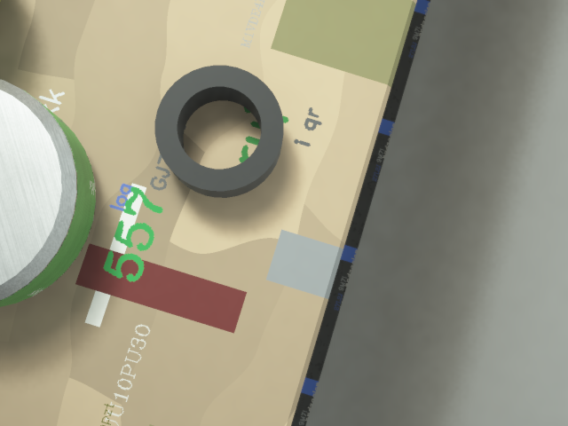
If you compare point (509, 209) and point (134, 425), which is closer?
point (134, 425)

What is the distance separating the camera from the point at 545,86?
0.447m

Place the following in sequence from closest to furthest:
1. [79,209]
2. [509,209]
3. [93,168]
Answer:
[79,209] → [93,168] → [509,209]

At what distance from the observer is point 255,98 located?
0.806ft

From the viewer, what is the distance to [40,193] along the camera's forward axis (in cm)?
22.3

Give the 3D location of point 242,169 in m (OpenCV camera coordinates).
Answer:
(-0.016, -0.016, 0.243)

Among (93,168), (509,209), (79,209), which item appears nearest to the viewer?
(79,209)

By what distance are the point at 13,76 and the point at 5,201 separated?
6.7cm

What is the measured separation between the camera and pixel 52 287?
0.834ft

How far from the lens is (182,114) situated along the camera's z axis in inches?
9.82

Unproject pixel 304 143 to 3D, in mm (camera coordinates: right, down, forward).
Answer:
(9, -29, 264)

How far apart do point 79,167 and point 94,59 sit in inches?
2.19

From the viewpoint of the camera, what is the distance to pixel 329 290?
0.851 ft

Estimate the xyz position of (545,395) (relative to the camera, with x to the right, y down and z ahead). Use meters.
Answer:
(0.127, 0.089, 0.313)

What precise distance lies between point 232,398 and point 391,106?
1.001 m

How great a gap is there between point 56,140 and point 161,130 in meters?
0.038

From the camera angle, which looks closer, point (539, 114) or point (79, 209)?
point (79, 209)

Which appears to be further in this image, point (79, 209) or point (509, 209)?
point (509, 209)

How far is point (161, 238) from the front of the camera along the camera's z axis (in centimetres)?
25.8

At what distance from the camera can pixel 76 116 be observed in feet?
0.859

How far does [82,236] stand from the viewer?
24.4cm

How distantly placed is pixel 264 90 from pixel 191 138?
38 mm

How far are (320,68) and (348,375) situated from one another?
2.160 ft
